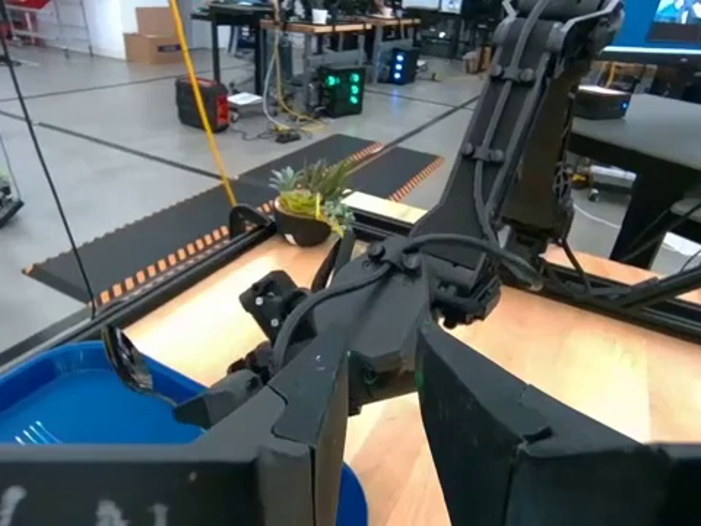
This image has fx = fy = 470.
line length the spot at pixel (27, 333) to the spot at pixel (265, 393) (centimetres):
207.5
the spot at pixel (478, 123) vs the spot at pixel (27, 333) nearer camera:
spot at pixel (478, 123)
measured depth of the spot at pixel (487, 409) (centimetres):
6.9
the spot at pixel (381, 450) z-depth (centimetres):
41.6
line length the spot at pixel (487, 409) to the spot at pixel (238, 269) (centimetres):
61.1
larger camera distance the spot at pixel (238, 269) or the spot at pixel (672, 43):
spot at pixel (672, 43)
